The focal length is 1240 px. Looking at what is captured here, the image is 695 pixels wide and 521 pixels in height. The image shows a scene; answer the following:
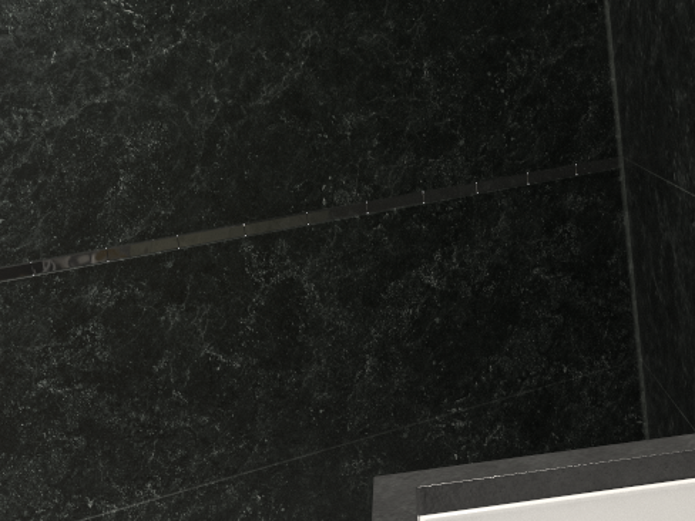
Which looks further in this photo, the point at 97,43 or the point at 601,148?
the point at 601,148

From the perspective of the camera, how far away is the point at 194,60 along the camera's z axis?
2703 millimetres

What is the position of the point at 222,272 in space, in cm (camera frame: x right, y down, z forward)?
(-27, 2, 278)

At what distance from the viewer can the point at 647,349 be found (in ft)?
10.4

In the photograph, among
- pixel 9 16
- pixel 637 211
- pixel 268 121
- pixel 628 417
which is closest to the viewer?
pixel 9 16

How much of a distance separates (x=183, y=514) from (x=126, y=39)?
3.36ft

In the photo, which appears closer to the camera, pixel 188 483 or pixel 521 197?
pixel 188 483

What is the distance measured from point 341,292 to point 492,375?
1.54ft

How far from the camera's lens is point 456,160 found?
299cm

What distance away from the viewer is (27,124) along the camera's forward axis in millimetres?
2582

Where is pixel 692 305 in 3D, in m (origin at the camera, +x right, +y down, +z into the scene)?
(0.72, 0.10, 2.55)

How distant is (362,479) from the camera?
2.98m

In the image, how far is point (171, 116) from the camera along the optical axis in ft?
8.85

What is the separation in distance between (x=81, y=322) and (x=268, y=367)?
423mm

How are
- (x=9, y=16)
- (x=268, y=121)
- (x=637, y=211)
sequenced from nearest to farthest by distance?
(x=9, y=16) < (x=268, y=121) < (x=637, y=211)

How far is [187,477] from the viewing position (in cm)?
280

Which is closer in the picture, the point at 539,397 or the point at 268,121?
the point at 268,121

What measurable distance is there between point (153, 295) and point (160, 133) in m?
0.34

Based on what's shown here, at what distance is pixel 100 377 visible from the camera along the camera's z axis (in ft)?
8.86

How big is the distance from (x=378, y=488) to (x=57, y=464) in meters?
1.67

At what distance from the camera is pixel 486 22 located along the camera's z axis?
298 cm

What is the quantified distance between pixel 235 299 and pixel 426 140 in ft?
1.92

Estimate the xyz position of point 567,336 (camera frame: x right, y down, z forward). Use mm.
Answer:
(566, 198, 3180)
